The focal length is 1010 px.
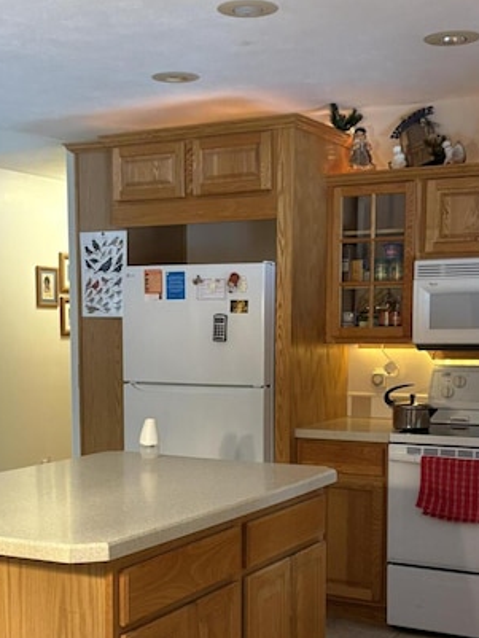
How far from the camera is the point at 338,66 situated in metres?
4.26

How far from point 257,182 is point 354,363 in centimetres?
110

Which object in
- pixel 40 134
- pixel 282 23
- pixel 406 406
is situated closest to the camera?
pixel 282 23

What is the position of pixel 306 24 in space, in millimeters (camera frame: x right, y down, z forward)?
(227, -1008, 3672)

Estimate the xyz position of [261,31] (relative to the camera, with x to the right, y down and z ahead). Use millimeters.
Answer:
(75, -1010, 3753)

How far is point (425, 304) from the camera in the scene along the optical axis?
4578 millimetres

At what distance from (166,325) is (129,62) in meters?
1.19

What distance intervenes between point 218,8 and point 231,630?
6.72 ft

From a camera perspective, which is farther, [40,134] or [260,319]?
[40,134]

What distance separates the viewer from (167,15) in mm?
3554

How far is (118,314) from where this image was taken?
503 cm

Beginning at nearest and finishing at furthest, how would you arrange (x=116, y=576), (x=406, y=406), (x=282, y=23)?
(x=116, y=576), (x=282, y=23), (x=406, y=406)

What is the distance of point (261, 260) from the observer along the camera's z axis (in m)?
5.08

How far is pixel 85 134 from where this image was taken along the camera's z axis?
5828 mm

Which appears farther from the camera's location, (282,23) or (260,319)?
(260,319)

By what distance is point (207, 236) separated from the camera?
17.3ft

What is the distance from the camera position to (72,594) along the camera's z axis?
213cm

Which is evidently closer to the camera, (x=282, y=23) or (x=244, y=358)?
(x=282, y=23)

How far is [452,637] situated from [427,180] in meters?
2.01

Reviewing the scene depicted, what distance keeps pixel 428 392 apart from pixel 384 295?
0.52 metres

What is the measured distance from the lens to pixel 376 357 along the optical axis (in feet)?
16.7

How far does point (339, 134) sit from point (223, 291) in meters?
1.03

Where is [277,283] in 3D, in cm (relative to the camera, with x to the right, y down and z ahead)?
(17, -15, 459)
